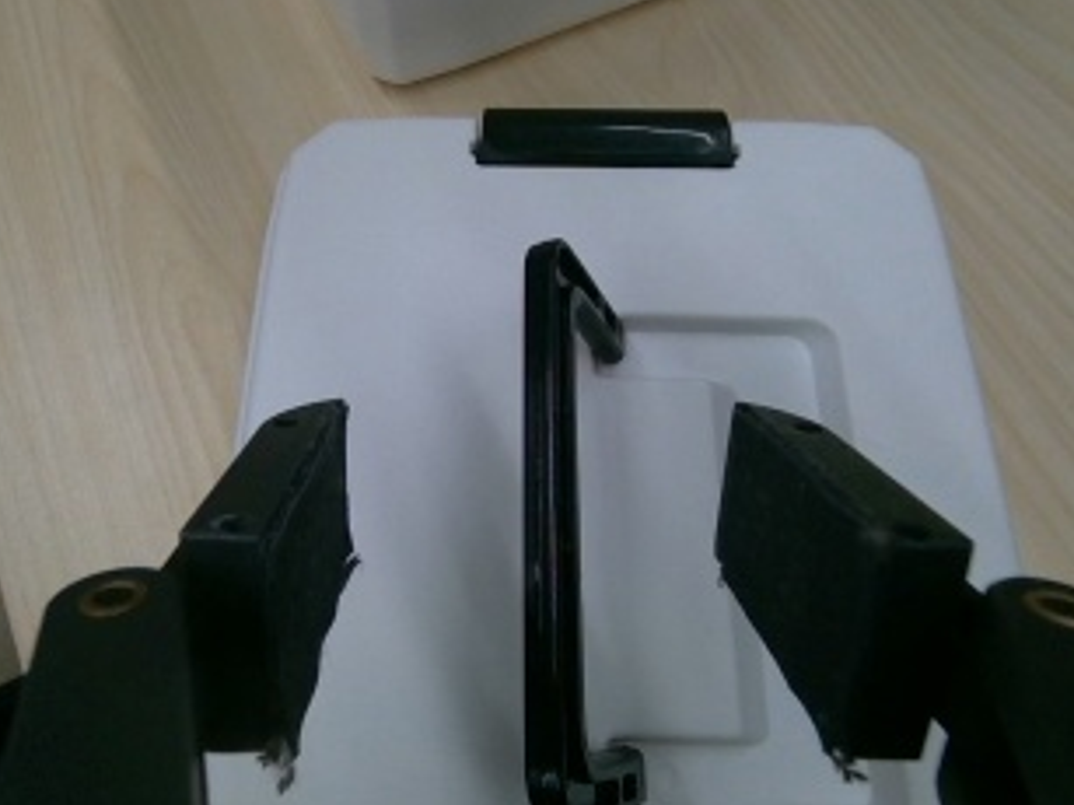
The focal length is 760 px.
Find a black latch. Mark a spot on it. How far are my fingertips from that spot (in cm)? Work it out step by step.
Where the fingertips would meet: at (521, 443), depth ≈ 11.2 cm
Black latch: at (603, 138), depth ≈ 21.4 cm
Forward = object depth - fingertip depth = 21.4 - 11.2 = 10.2 cm
Right of the fingertips ≈ 3.1 cm
Down from the fingertips ≈ -8.0 cm
Distance = √(forward² + right² + down²) = √(10.2² + 3.1² + (-8.0)²) = 13.3 cm
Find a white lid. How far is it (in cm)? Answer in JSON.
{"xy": [421, 243], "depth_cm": 20.7}
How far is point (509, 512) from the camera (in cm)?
18.2
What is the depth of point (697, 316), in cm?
20.1
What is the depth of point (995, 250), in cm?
22.6
